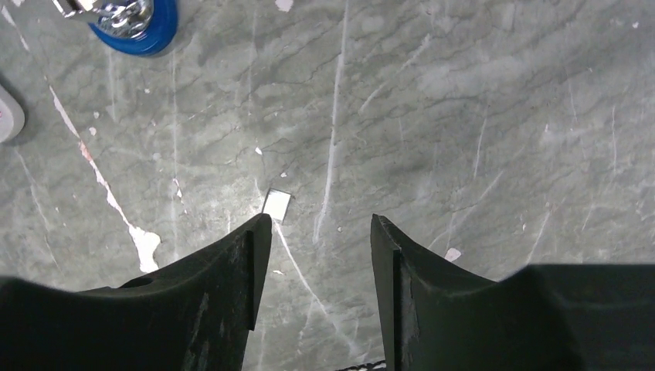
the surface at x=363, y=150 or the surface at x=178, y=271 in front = The surface at x=178, y=271.
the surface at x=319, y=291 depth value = 205 mm.
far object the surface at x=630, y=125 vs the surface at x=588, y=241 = The surface at x=588, y=241.
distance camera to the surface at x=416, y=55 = 155 mm.
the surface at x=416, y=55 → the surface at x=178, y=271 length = 133 mm.
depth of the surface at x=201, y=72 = 155 mm.
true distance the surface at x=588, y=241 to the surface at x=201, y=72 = 234 mm.
